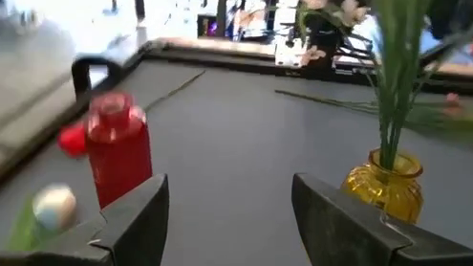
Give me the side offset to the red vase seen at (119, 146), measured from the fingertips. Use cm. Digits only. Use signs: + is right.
-7.4
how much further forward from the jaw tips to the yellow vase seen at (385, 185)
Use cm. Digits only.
10.0
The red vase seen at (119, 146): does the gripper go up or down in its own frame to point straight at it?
down
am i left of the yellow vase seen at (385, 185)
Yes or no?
Yes
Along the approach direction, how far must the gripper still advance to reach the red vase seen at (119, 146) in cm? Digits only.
12.7
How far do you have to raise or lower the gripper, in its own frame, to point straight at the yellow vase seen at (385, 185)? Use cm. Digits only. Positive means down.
5.5
